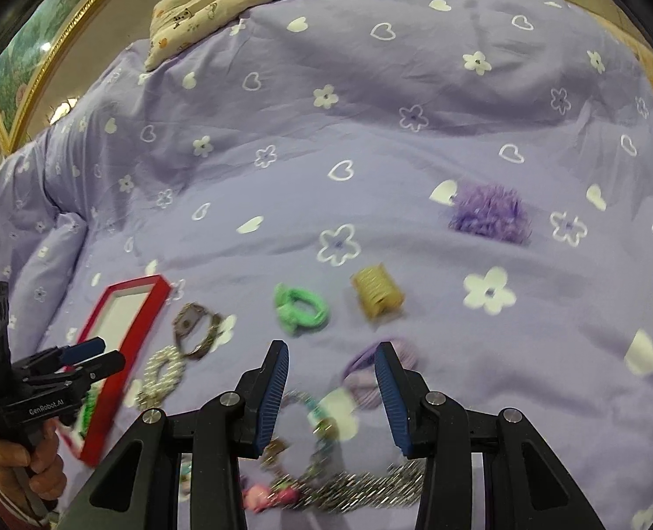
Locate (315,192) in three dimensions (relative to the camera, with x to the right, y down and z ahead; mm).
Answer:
(-14, -96, 347)

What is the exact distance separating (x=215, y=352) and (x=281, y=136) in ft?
1.163

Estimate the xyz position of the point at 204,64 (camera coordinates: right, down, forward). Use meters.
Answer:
(-0.237, -0.395, 0.378)

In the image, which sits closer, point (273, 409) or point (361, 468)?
point (273, 409)

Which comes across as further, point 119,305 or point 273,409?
point 119,305

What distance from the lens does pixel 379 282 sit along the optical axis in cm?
19.2

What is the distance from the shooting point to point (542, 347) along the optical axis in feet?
0.435

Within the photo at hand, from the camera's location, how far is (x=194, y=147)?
1.455 ft

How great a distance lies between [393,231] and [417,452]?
20.3 cm

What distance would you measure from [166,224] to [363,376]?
1.554 ft

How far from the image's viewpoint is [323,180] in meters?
0.359

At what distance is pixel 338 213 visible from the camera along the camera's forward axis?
1.001 ft

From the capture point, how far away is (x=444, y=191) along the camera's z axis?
11.09 inches

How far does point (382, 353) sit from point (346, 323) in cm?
10.0

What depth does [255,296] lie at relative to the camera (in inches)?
10.36

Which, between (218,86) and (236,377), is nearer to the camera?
(236,377)

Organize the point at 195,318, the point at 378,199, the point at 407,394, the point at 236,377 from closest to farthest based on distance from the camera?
1. the point at 407,394
2. the point at 236,377
3. the point at 195,318
4. the point at 378,199

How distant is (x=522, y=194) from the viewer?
23.9 centimetres

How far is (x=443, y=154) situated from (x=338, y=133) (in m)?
0.164

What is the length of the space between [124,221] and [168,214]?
17.8 cm

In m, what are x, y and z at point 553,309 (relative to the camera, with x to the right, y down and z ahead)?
(0.167, 0.030, 0.145)

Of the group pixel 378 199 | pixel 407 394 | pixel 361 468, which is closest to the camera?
pixel 407 394

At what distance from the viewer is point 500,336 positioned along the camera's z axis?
0.153 m
